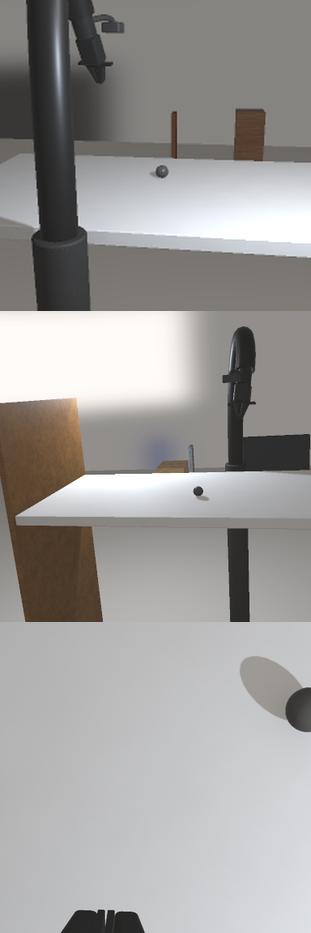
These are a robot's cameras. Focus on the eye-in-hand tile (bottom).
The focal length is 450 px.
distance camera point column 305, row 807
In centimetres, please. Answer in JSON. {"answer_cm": 34.9}
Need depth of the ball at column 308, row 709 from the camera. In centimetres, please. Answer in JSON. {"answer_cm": 31.5}
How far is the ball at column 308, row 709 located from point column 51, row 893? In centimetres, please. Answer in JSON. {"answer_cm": 23.6}
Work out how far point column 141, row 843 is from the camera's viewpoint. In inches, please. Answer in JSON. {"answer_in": 13.8}
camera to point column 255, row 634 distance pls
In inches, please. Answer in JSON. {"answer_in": 13.6}
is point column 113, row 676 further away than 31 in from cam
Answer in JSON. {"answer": false}
